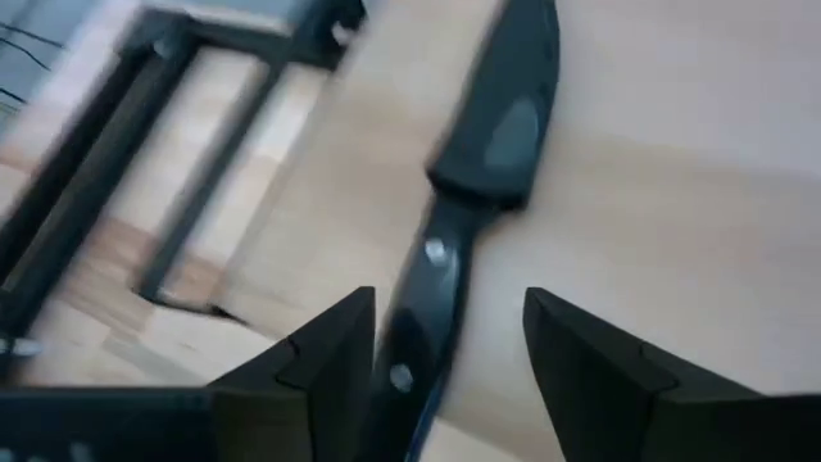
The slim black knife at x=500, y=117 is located 63 millimeters from the end effector's fingertips.
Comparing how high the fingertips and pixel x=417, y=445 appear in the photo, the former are higher.
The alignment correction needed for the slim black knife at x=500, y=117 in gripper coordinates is 18 millimeters right and 44 millimeters up.
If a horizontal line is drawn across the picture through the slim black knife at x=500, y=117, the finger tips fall below it.
